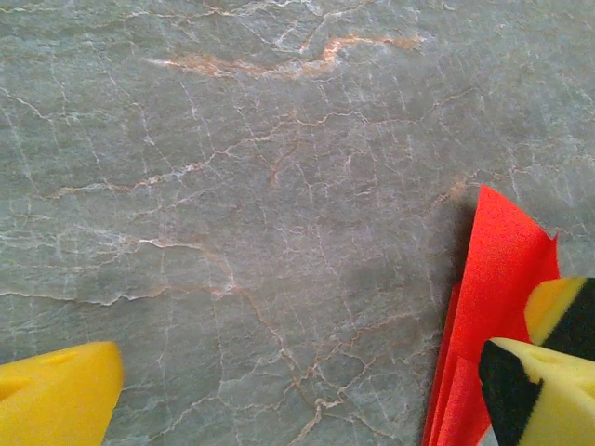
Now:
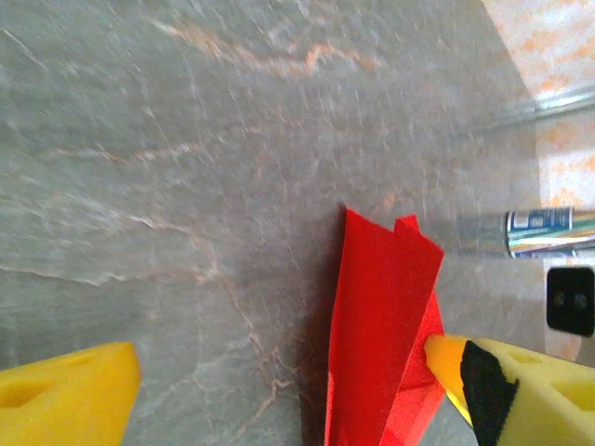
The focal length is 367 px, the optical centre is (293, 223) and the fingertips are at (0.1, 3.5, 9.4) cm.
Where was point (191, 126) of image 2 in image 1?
[194, 146]
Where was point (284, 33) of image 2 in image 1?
[293, 37]
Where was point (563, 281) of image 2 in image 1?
out of view
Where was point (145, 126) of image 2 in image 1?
[146, 154]
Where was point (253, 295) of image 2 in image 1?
[281, 307]
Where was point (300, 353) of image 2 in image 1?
[350, 369]
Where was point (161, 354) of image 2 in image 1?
[178, 371]
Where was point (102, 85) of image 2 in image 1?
[103, 124]
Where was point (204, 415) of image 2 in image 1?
[233, 435]
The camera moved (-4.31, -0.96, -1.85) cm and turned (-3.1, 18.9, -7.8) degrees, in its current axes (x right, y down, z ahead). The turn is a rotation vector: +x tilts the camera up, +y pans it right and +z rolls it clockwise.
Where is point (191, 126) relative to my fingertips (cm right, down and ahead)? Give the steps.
In image 1: (194, 146)
Lens distortion: small
With the camera's turn undone = (194, 146) rotated by (3.1, -18.9, 7.8) degrees = (59, 86)
Shift in x = 59 - 191 = -132 px
Pixels from centre = 59 - 293 = -234 px
Depth = (focal length * move right - pixels from centre * move ahead) / shift = (367 * (-4.31) - (-234) * (-1.85)) / (-132) = (-1581.77 - 432.9) / (-132) = -2014.67 / (-132) = 15.3 cm
Right of the camera = (x - centre x) * depth / focal length = (191 - 293) * 15.3 / 367 = -4.3 cm
Down from the camera = (y - centre y) * depth / focal length = (126 - 223) * 15.3 / 367 = -4.0 cm
From the fingertips = (right, down, depth) - fingertips = (-4.3, -4.0, 15.3) - (0.1, 3.5, 9.4) = (-4.4, -7.5, 5.9) cm
Is that point where the fingertips would close? no
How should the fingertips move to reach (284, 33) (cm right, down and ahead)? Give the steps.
In image 1: (293, 37)
Lens distortion: small
With the camera's turn undone = (293, 37) rotated by (3.1, -18.9, 7.8) degrees = (195, -5)
Shift in x = 195 - 284 = -89 px
Pixels from centre = 195 - 293 = -98 px
Depth = (focal length * move right - pixels from centre * move ahead) / shift = (367 * (-4.31) - (-98) * (-1.85)) / (-89) = (-1581.77 - 181.3) / (-89) = -1763.07 / (-89) = 19.8 cm
Right of the camera = (x - centre x) * depth / focal length = (284 - 293) * 19.8 / 367 = -0.5 cm
Down from the camera = (y - centre y) * depth / focal length = (33 - 223) * 19.8 / 367 = -10.3 cm
From the fingertips = (right, down, depth) - fingertips = (-0.5, -10.3, 19.8) - (0.1, 3.5, 9.4) = (-0.6, -13.8, 10.4) cm
Is that point where the fingertips would close? no
